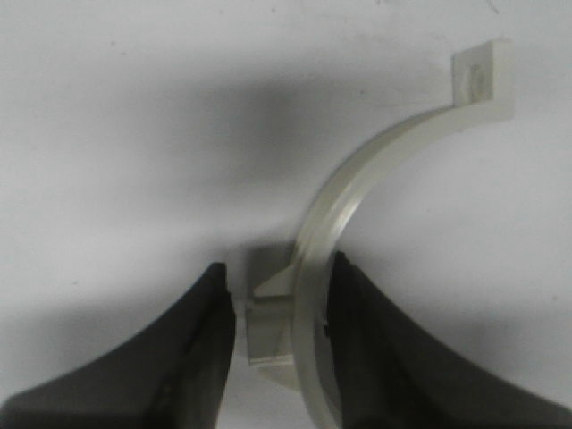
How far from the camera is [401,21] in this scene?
5.01 inches

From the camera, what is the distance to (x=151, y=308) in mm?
127

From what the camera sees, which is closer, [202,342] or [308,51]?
[202,342]

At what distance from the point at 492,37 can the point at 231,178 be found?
3.43 inches

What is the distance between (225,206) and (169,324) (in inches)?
1.80

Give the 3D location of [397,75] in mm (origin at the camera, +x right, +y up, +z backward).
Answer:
(32, 35, -128)

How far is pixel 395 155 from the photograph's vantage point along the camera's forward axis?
112mm

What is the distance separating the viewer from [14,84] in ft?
0.386

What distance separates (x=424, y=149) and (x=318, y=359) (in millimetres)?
68

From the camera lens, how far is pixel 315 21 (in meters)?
0.125

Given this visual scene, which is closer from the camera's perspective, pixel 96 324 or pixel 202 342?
pixel 202 342

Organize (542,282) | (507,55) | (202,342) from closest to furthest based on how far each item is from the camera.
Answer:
1. (202,342)
2. (507,55)
3. (542,282)

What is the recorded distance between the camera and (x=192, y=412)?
0.081m

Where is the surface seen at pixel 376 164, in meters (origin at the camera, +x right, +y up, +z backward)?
(0.023, 0.008, -0.112)

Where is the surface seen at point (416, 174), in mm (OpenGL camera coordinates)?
(39, 6, -132)

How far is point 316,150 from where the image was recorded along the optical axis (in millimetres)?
128

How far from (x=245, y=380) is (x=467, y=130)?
101mm

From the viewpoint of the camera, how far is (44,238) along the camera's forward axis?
0.401ft

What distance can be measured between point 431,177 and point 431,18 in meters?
0.046

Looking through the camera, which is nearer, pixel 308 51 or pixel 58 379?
pixel 58 379

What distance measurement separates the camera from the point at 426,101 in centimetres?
13.0

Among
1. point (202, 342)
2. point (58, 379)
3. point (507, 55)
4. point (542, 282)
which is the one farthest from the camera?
point (542, 282)

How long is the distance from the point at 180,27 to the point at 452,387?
0.352ft
